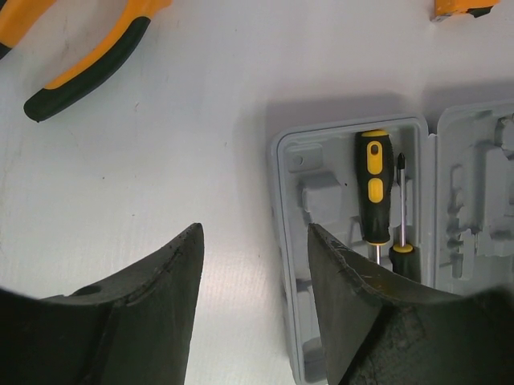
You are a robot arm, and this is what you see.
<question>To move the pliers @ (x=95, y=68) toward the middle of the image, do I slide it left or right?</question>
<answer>right</answer>
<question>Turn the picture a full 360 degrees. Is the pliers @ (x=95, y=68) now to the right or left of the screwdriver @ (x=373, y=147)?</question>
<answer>left</answer>
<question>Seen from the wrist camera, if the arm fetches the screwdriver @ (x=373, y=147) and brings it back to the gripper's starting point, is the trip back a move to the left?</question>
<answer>yes</answer>
